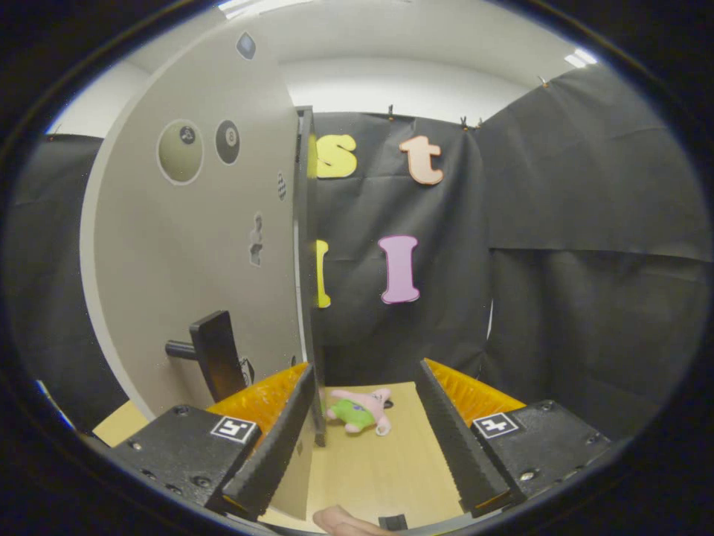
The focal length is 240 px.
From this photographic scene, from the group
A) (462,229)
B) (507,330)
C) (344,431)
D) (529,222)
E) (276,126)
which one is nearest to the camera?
(276,126)

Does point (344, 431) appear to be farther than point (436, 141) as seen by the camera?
No

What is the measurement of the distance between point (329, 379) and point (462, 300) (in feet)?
2.52

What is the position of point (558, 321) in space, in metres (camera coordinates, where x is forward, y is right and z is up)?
(0.615, 0.708, -0.206)

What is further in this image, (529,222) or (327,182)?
(327,182)

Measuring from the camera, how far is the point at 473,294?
102.9cm

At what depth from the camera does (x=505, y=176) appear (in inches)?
33.40

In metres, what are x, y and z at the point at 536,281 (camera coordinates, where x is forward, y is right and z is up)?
(0.739, 0.678, -0.051)

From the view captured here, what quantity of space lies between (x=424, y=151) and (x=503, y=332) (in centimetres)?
102.4

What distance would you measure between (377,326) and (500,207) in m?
0.82

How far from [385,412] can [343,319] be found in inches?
19.37

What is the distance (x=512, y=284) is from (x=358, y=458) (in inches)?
36.55

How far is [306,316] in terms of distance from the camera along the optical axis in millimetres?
434

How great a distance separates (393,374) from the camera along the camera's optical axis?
1070 millimetres

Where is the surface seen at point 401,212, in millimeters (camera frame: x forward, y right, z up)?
(1031, 193, 279)

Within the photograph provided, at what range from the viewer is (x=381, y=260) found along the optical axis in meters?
1.03

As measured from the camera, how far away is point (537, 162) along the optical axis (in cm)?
64.6

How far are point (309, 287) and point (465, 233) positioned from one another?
0.85 metres

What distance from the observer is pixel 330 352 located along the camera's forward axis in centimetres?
104.8

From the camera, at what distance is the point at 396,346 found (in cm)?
105.7

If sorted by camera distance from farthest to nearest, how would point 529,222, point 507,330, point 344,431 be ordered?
point 507,330 → point 529,222 → point 344,431

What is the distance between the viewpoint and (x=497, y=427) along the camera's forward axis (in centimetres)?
6.1
